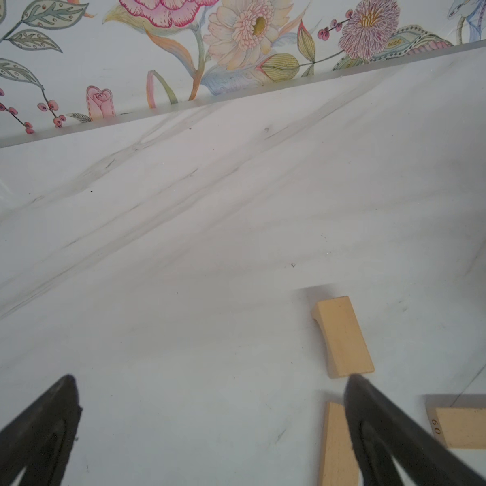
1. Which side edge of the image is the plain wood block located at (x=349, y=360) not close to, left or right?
Left.
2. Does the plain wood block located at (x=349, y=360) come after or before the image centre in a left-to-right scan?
After.
